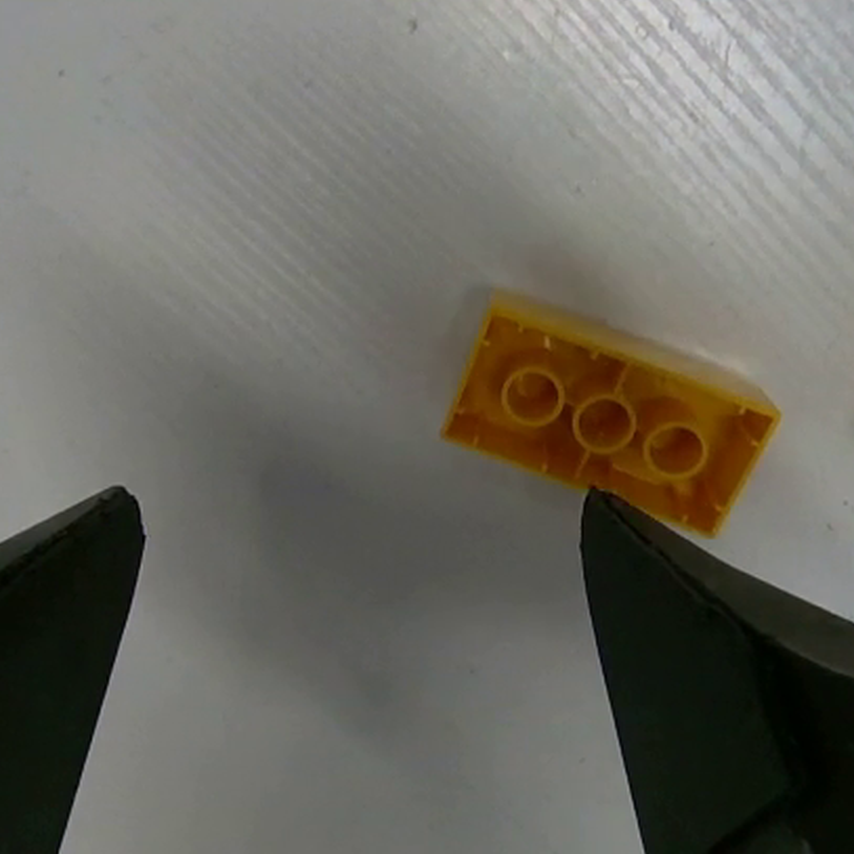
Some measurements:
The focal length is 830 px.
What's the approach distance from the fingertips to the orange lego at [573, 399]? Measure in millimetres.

34 millimetres forward.

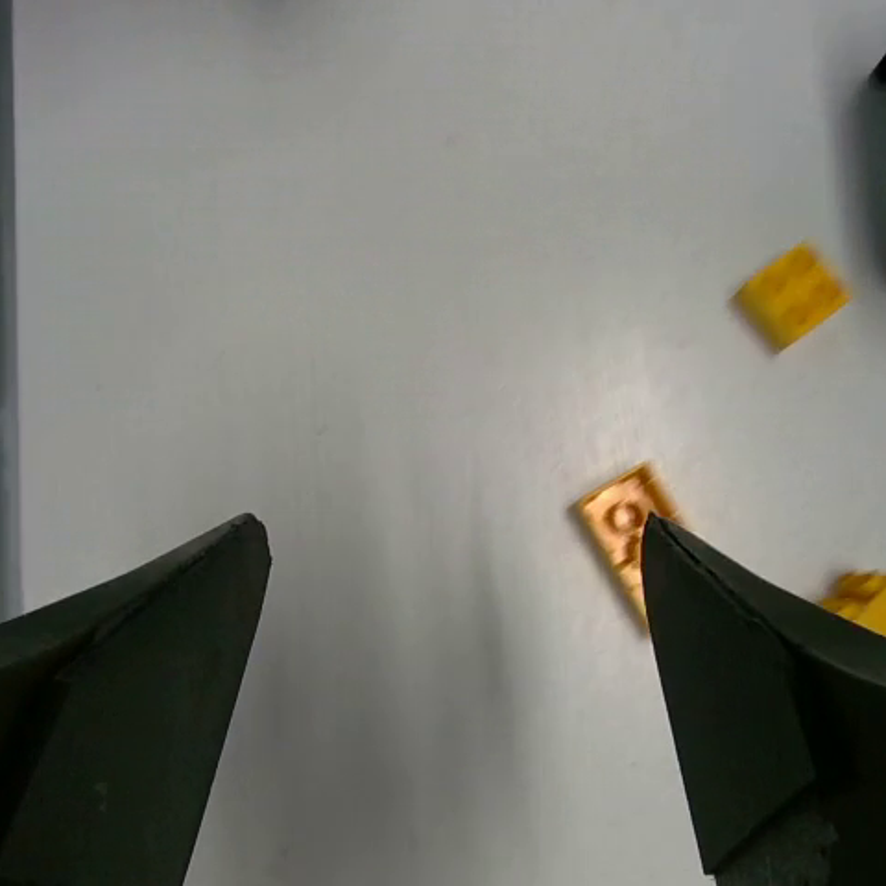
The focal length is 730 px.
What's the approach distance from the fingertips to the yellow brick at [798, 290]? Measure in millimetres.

157 millimetres forward.

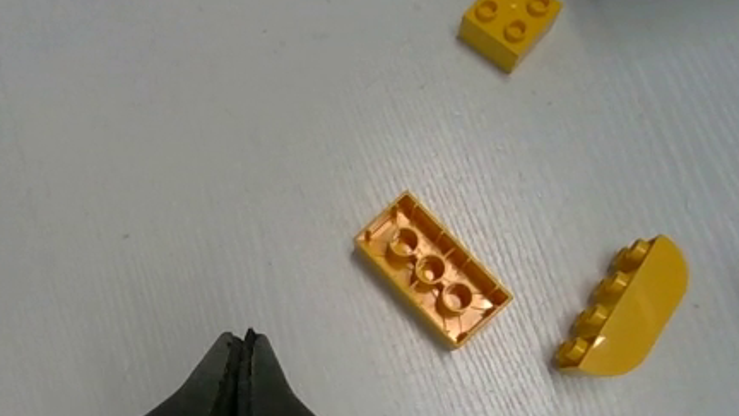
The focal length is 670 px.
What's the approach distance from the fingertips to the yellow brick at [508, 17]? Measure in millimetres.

197 millimetres forward.

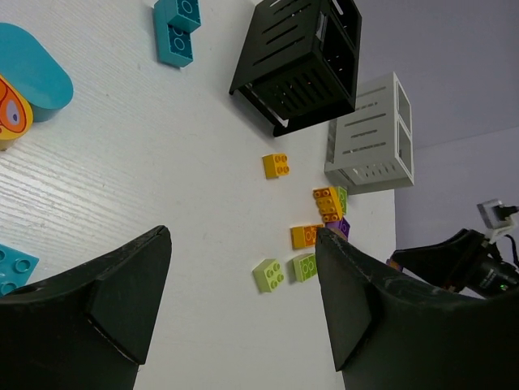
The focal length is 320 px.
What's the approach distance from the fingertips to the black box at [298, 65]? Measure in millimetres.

272 millimetres forward.

